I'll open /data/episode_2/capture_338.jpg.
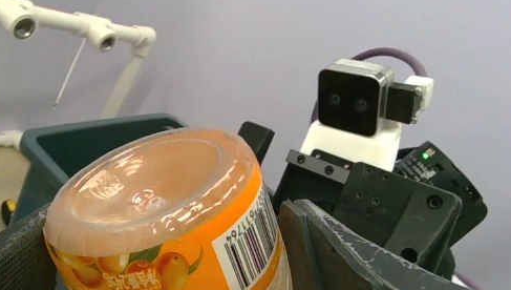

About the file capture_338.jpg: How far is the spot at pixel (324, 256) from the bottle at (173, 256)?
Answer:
3.5cm
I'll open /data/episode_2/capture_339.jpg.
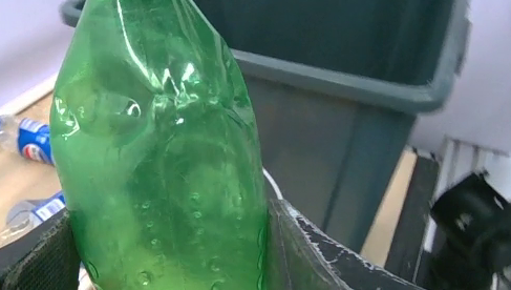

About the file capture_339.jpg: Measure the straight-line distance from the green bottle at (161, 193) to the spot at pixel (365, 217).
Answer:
30.4cm
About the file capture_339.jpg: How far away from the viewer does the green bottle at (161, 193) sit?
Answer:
11.7cm
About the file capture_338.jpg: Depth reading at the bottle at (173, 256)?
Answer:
10.1cm
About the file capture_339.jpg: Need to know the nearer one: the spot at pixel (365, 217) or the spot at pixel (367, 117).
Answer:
the spot at pixel (367, 117)
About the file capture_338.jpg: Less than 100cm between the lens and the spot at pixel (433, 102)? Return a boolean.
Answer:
true
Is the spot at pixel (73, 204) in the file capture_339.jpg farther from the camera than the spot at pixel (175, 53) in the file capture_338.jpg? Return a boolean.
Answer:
false
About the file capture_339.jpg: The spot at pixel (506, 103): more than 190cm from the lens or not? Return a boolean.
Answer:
false
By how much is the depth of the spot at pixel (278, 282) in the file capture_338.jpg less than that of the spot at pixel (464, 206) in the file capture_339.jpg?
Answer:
39.0cm
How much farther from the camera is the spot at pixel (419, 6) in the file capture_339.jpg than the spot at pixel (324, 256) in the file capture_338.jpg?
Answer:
38.4cm
